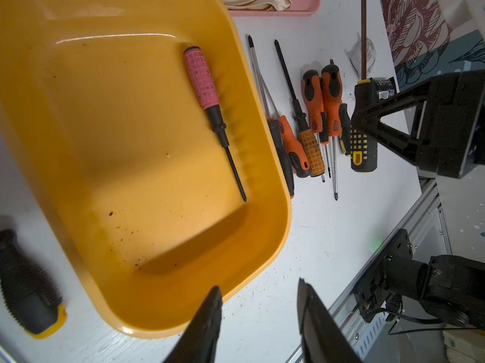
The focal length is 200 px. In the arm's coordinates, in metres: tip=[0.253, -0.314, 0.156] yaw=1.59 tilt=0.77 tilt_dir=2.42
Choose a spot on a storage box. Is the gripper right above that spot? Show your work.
Storage box: at (112, 36)
Where the gripper would land: (187, 239)
Gap right in the image ≈ -0.070 m
Gap up in the image ≈ 0.174 m
Image right, in the arm's axes = (cos(yaw), sin(yaw)) = (cos(1.59), sin(1.59)) = (-0.019, 1.000)
Image up, in the arm's axes = (-sin(yaw), cos(yaw)) = (-1.000, -0.019)
Move = gap right * image right + gap up * image up = -0.070 * (-0.019, 1.000) + 0.174 * (-1.000, -0.019) = (-0.173, -0.073) m
New position = tip + move = (0.253, -0.314) + (-0.173, -0.073) = (0.080, -0.387) m
Length of the move = sqrt((-0.173)^2 + (-0.073)^2) = 0.188 m
Lined up (within 0.02 m)? 0.188 >= 0.02, so no
